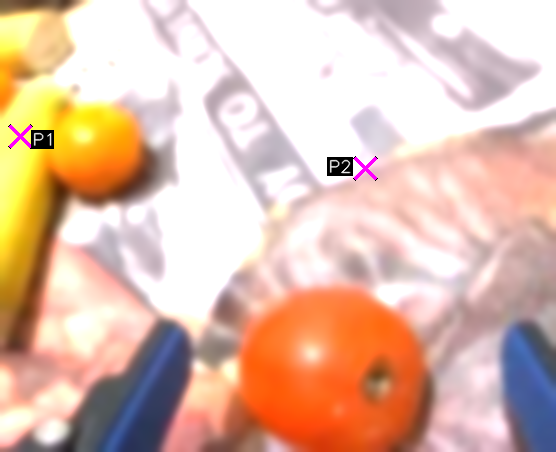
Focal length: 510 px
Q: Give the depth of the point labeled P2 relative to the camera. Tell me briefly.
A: 17.8 cm, roughly.
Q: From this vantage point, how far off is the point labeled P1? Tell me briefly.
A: Looks like 18.3 cm.
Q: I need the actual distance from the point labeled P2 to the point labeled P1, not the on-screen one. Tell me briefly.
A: I'd say 13.6 cm.
